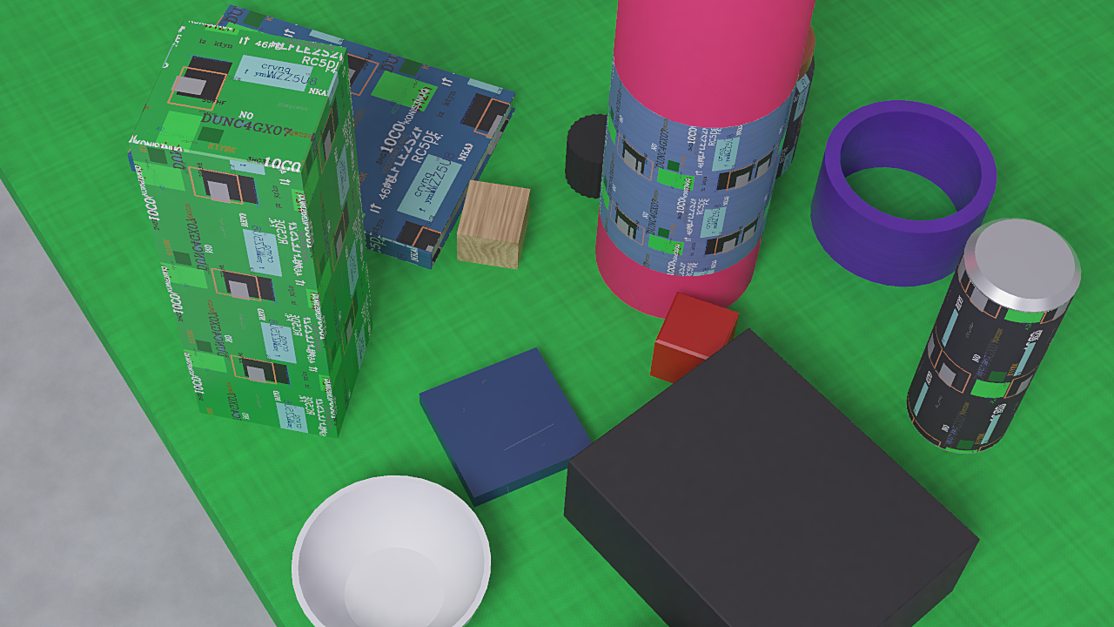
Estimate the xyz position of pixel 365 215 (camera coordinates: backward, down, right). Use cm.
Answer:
(-90.7, -5.3, -10.3)

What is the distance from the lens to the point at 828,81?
3.267 ft

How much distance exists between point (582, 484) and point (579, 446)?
2.23 inches

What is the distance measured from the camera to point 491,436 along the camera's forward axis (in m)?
0.837

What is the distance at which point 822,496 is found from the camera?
77.2 centimetres

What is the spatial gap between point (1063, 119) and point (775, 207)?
189 millimetres

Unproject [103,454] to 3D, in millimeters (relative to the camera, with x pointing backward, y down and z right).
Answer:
(-1657, 139, -448)

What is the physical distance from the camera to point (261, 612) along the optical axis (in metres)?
1.568

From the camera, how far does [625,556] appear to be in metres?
0.787

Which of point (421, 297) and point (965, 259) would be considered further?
point (421, 297)

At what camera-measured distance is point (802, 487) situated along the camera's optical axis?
2.542ft

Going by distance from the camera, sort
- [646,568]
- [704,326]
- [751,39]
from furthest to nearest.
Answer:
1. [704,326]
2. [646,568]
3. [751,39]

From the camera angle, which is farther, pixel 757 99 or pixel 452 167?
pixel 452 167

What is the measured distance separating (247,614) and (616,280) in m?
0.804

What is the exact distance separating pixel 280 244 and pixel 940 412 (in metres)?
0.337

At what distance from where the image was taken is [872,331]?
2.933 feet

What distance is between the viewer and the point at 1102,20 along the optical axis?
3.390 ft
